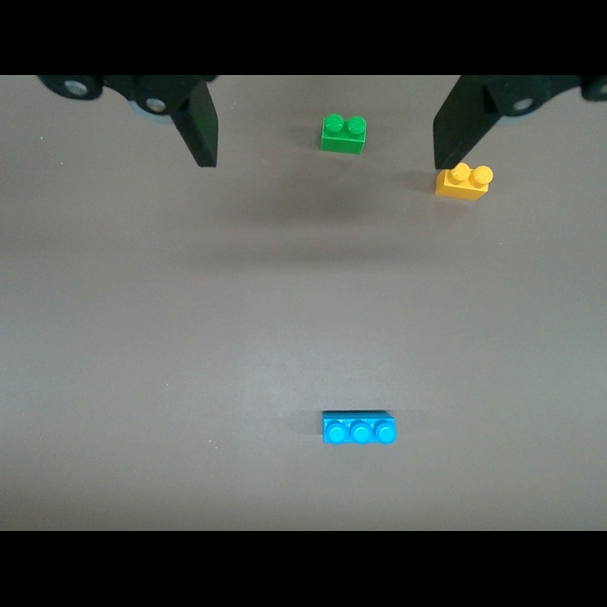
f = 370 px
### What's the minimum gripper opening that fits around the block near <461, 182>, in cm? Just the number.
7

